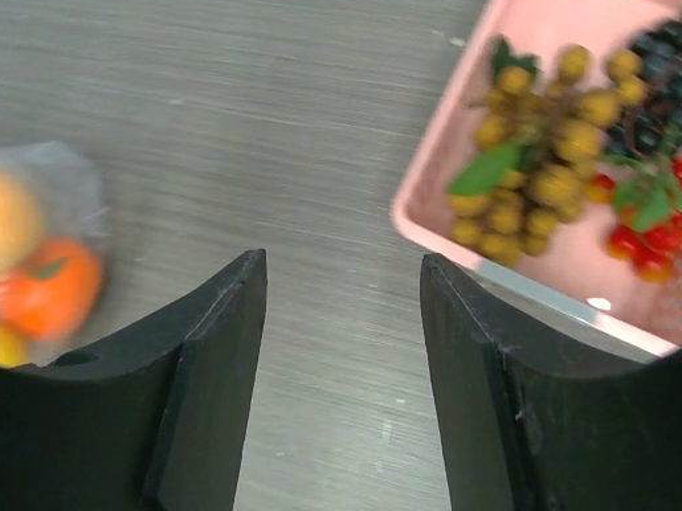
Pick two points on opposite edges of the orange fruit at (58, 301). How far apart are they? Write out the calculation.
Real size ~ 6.6 cm
Edges: (26, 260), (78, 326)
Size in pixels = sqrt((78 - 26)**2 + (326 - 260)**2) = 84 px
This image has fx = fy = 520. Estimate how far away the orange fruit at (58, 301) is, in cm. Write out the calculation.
Distance from the camera = focal length * real size / size in pixels = 520 * 6.6 / 84 = 40.9 cm
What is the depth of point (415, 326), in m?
0.41
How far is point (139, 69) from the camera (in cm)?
49.1
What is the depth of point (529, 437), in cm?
6.2
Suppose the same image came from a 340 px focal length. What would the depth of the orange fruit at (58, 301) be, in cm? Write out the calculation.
Distance from the camera = focal length * real size / size in pixels = 340 * 6.6 / 84 = 26.7 cm
